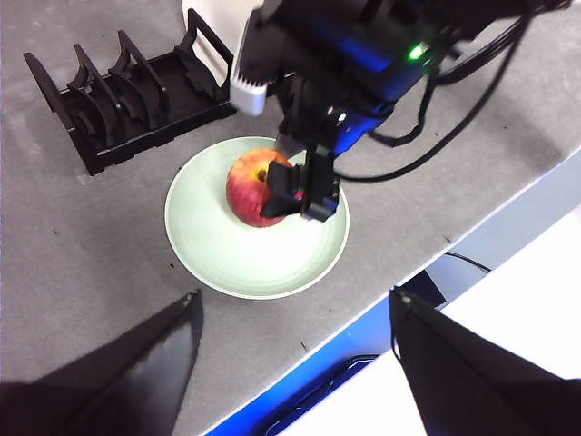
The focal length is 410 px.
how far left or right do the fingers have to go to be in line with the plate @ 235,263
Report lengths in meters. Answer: Roughly 0.065 m to the left.
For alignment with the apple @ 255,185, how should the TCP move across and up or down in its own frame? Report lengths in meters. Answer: You'd move 0.041 m to the left and 0.040 m down.
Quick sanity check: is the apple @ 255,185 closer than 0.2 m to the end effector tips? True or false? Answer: false
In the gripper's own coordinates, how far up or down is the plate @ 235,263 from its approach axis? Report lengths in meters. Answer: It's 0.126 m down.
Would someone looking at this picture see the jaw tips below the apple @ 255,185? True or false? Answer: True.
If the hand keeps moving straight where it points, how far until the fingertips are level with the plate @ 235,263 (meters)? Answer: I'd say 0.277 m.
